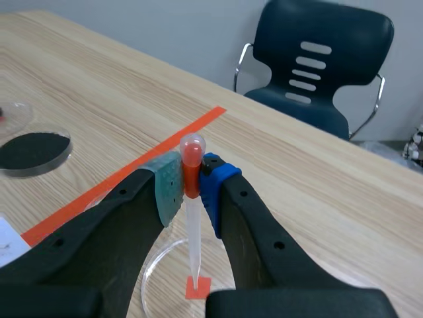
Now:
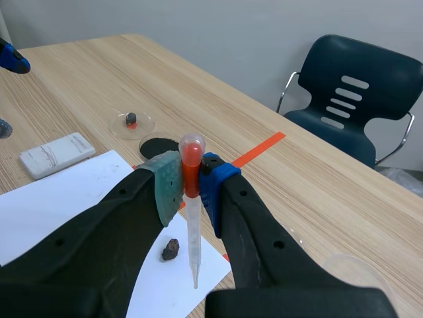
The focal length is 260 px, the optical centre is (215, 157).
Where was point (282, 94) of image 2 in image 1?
[236, 71]
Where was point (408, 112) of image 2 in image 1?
[377, 75]
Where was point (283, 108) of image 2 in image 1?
[240, 87]
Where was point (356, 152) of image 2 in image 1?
[327, 127]
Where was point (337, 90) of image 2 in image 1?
[298, 59]
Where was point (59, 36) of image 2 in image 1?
out of view
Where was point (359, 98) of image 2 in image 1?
[323, 66]
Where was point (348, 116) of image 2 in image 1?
[314, 88]
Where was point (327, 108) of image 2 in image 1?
[290, 82]
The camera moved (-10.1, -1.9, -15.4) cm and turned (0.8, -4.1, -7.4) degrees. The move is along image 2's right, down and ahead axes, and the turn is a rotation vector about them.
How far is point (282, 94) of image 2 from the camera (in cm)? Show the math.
Match in image 1: (236, 71)
Lens distortion: small
Corrected for the turn = (236, 71) rotated by (-0.8, 4.1, 7.4) degrees = (265, 79)
Shift in x = 265 - 282 = -17 px
Pixels from centre = 265 - 215 = 50 px
Depth = (focal length × move right - pixels from centre × move ahead) / shift = (260 × (-10.1) - 50 × (-15.4)) / (-17) = (-2626 - (-770)) / (-17) = -1856 / (-17) = 109.2 cm
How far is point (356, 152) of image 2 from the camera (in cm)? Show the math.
Match in image 1: (327, 127)
Lens distortion: small
Corrected for the turn = (327, 127) rotated by (-0.8, 4.1, 7.4) degrees = (352, 146)
Shift in y = 146 - 152 = -6 px, too small to triangulate
Estimated depth ≈ 110.2 cm
